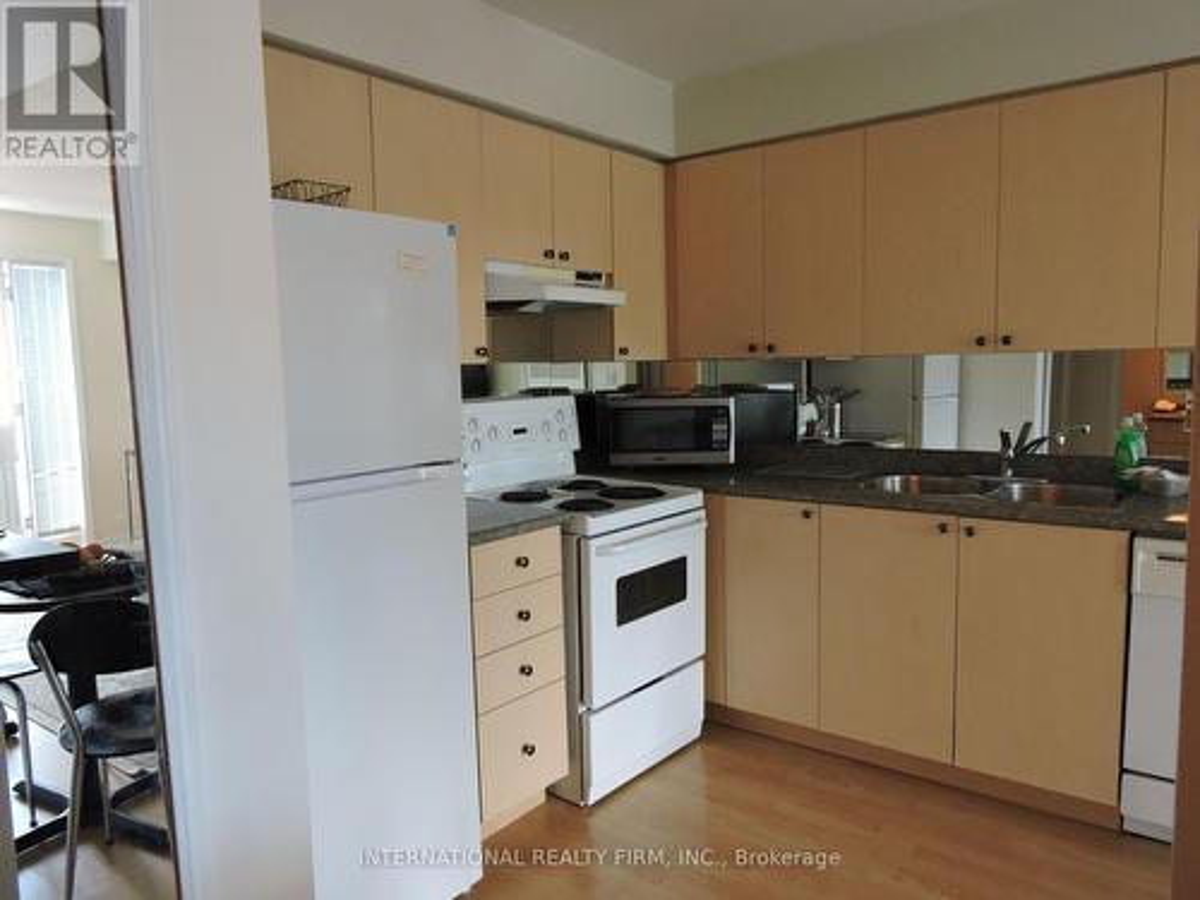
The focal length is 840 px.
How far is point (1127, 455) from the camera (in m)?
2.658
